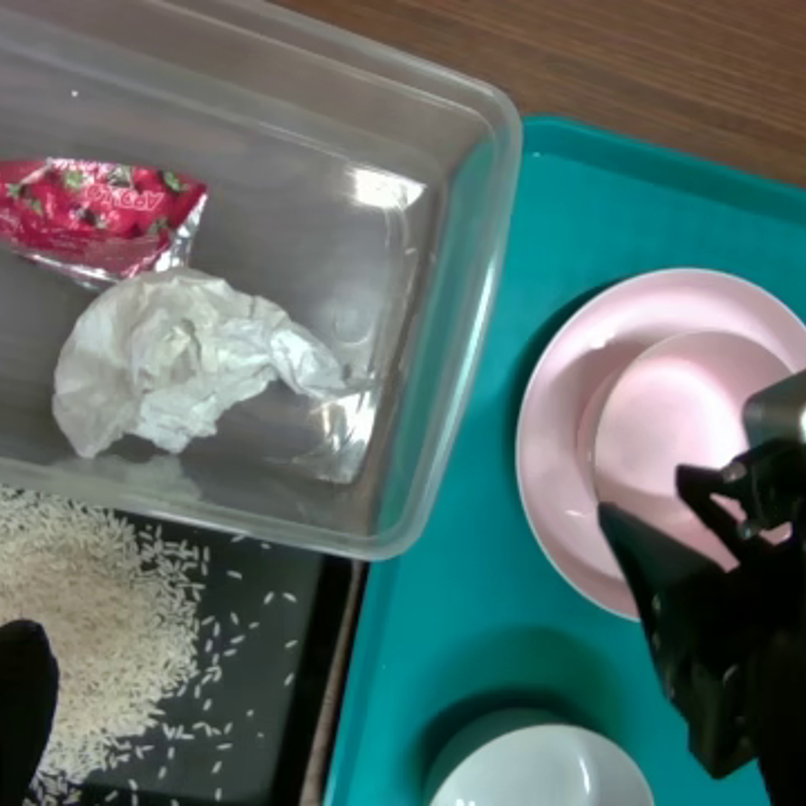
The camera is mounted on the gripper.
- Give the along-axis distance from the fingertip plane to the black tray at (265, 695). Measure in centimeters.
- Looks like 19.4 centimeters.
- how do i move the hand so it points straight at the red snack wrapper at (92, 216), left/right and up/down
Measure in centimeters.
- Slide 14.1 centimeters to the left and 0.5 centimeters up.
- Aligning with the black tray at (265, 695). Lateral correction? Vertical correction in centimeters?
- Shift it 7.1 centimeters to the left and 22.1 centimeters down.
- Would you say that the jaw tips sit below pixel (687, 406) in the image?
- Yes.
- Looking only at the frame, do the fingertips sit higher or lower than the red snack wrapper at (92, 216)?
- In the frame, the fingertips appear lower than the red snack wrapper at (92, 216).
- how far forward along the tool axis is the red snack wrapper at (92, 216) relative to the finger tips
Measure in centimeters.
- 25.9 centimeters from the fingertips.
